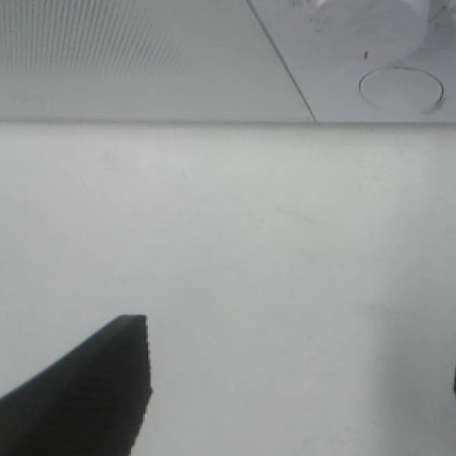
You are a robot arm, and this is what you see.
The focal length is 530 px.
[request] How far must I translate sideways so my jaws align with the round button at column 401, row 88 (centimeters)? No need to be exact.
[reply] right: 5
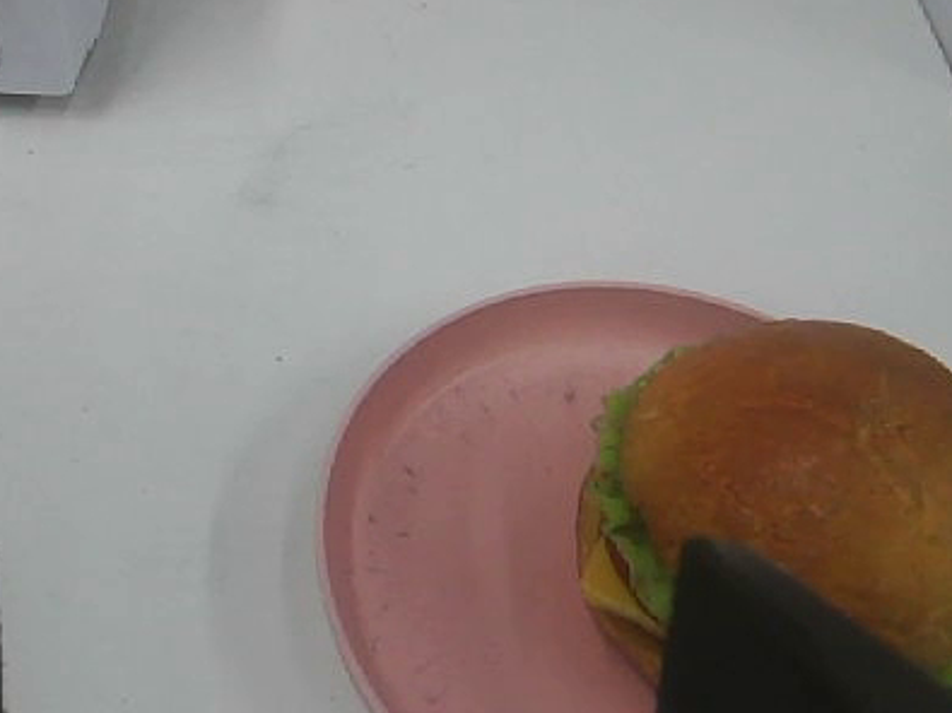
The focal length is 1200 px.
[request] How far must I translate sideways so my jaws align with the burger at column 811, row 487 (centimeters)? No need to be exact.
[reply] right: 12
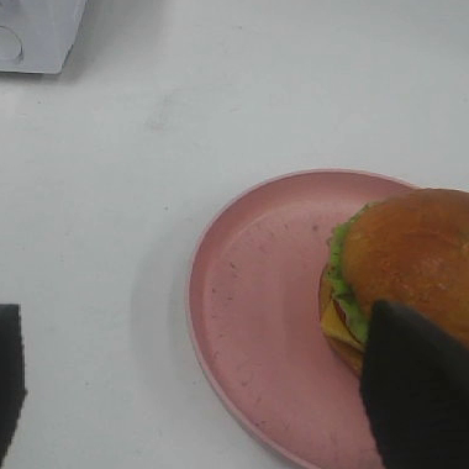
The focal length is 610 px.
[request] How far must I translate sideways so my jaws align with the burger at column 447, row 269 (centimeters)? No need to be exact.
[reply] right: 13
